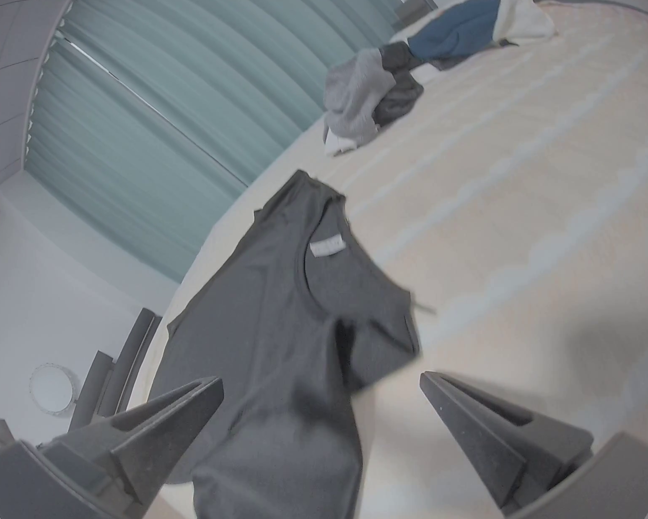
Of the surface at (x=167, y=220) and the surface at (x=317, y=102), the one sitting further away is the surface at (x=167, y=220).
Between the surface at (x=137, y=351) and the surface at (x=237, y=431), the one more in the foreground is the surface at (x=237, y=431).
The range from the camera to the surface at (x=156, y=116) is 45.4 inches.
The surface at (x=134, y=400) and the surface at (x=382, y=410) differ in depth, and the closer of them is the surface at (x=382, y=410).
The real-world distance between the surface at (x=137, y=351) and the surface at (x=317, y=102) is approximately 100.8 inches.
